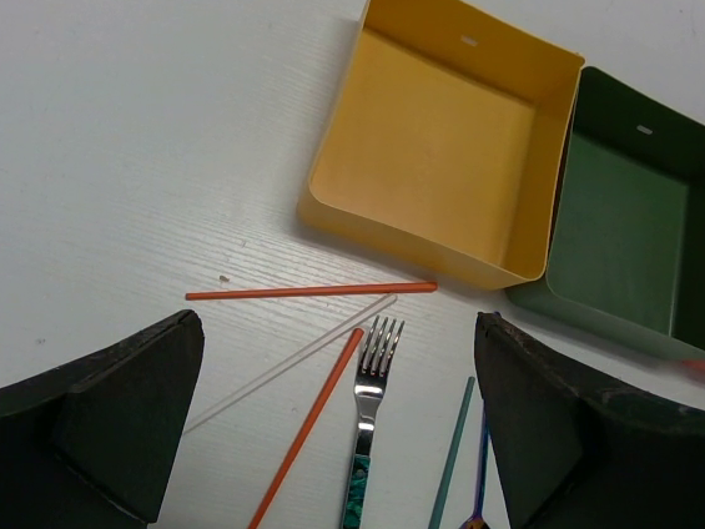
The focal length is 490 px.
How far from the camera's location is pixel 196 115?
368 mm

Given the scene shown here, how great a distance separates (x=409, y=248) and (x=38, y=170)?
0.862 feet

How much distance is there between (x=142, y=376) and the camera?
0.11 m

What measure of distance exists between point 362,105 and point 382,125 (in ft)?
0.08

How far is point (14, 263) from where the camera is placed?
315 millimetres

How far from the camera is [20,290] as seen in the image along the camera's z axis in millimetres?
313

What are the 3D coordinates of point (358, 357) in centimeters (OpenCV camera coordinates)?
(0.5, 6.9, 36.4)

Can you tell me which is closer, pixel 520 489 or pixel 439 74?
pixel 520 489

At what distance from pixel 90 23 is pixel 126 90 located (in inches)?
2.31

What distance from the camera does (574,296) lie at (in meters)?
0.42

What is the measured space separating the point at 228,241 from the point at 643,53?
1.555 feet

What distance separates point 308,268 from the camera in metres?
0.37

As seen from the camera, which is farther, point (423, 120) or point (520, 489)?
point (423, 120)

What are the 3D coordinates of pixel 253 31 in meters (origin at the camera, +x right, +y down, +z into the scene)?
(-0.079, -0.188, 0.394)

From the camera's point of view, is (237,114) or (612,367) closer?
(237,114)

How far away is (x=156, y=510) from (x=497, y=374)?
0.296 ft

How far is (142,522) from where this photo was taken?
0.357 ft

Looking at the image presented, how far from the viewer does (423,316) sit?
15.12 inches

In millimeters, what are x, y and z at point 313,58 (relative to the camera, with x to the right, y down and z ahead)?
(-32, -170, 404)

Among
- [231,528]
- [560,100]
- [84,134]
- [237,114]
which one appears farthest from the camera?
[560,100]

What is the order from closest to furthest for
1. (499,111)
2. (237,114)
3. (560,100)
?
1. (237,114)
2. (560,100)
3. (499,111)

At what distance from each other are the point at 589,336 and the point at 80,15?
0.48m

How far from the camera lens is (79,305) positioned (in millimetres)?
320
